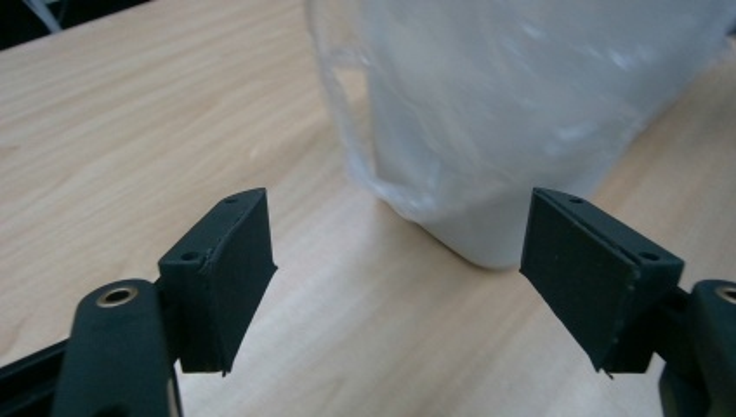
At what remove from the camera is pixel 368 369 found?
167 mm

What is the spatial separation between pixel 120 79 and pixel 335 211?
0.258 m

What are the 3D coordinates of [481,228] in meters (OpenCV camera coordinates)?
(0.053, 0.009, 0.175)

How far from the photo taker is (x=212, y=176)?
9.74 inches

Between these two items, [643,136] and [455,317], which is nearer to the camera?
[455,317]

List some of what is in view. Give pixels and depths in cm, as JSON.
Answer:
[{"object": "bin", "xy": [486, 174], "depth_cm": 15.1}]

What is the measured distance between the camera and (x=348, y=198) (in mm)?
230

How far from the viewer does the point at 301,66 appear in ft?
1.086

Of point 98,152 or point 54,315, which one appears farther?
point 98,152

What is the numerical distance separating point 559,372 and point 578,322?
0.100m

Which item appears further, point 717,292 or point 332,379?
point 332,379

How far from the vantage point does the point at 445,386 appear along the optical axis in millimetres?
162

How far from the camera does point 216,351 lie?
0.074m

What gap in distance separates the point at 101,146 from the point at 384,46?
23.9 centimetres

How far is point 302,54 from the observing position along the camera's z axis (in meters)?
0.346

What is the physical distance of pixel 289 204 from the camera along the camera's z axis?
22.9 cm

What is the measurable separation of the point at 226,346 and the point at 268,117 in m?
0.236

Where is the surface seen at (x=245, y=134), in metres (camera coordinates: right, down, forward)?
(-0.089, -0.054, 0.274)
